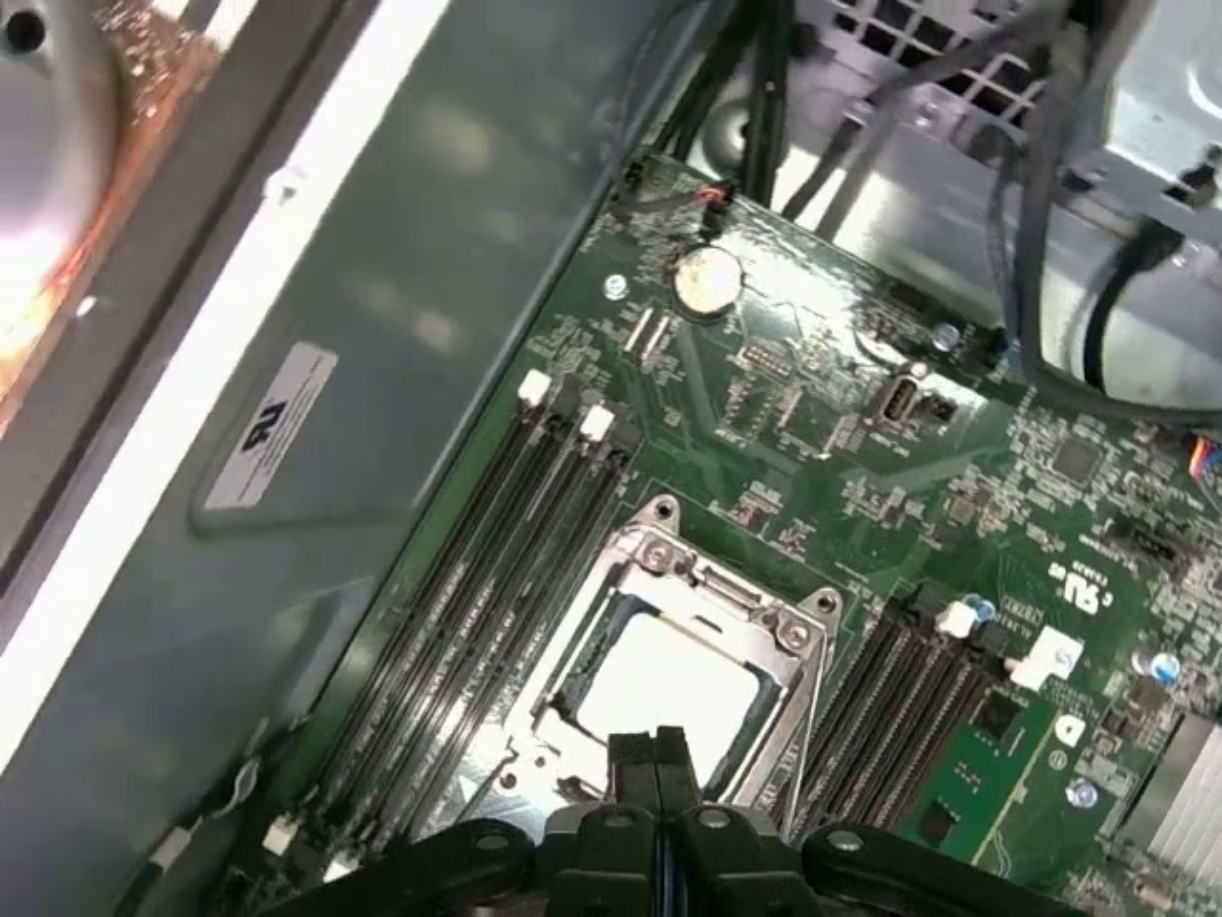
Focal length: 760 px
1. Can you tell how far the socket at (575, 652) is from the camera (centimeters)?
22.2 cm
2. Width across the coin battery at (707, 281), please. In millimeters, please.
21 mm
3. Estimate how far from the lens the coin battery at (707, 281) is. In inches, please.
8.9 in
